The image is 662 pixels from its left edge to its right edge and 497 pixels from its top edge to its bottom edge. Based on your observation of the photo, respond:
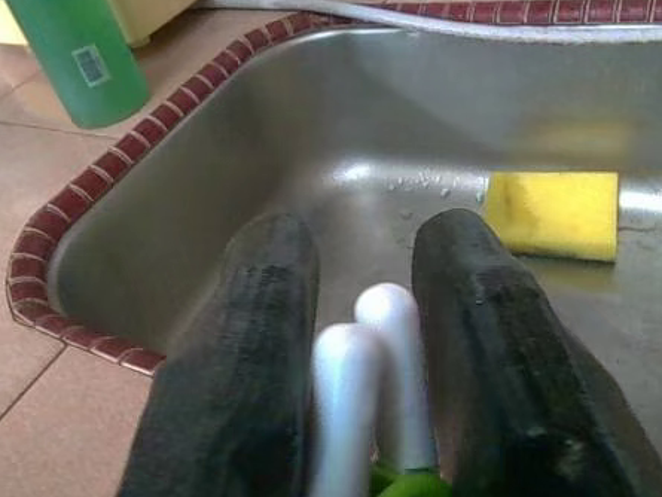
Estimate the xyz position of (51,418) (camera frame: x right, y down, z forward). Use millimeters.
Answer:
(-111, 67, 236)

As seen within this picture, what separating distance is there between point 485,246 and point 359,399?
31mm

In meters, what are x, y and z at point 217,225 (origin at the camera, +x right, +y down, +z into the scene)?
(-0.088, -0.018, 0.460)

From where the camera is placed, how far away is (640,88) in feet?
1.264

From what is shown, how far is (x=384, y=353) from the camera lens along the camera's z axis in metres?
0.079

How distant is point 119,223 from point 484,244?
328 millimetres

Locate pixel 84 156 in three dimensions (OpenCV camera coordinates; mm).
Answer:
(-164, -61, 386)

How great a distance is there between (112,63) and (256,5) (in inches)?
6.56

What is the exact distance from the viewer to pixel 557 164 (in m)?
0.456

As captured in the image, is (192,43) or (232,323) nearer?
(232,323)

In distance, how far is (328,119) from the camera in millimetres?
507

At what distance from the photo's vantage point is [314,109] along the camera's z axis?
50.0cm

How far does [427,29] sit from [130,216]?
246mm

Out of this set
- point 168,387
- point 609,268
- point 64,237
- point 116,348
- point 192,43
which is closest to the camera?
point 168,387

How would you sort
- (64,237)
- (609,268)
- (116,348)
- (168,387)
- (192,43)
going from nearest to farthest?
(168,387) → (116,348) → (64,237) → (609,268) → (192,43)

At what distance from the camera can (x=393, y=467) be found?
0.077 meters

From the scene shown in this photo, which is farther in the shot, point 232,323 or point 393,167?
point 393,167

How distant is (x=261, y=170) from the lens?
0.497 meters

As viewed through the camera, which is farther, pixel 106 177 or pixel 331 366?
pixel 106 177

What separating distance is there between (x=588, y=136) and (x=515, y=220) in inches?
3.10

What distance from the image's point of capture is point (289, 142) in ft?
1.670

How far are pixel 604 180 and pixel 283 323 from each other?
0.422 metres

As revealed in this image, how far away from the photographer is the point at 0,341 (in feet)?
0.899
